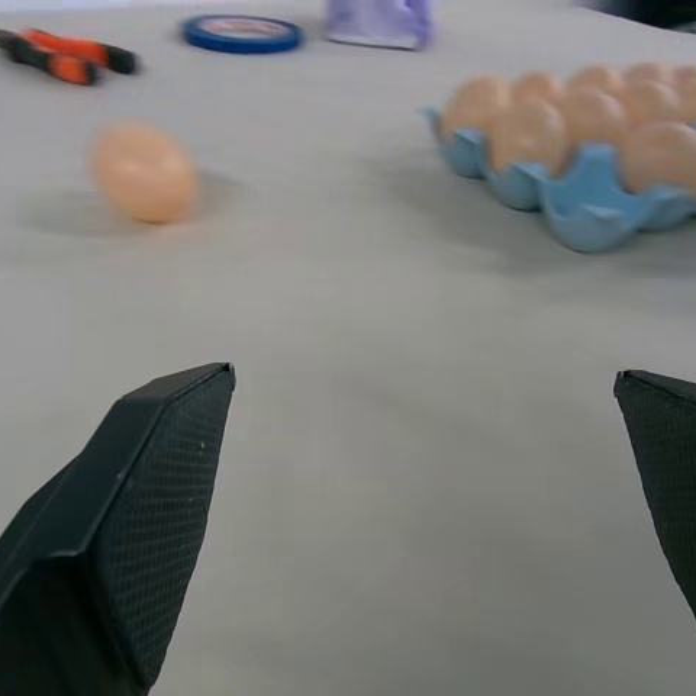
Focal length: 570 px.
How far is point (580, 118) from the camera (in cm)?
28.9
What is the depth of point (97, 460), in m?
0.065
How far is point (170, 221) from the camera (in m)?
0.254
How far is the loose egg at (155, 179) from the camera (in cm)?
24.0
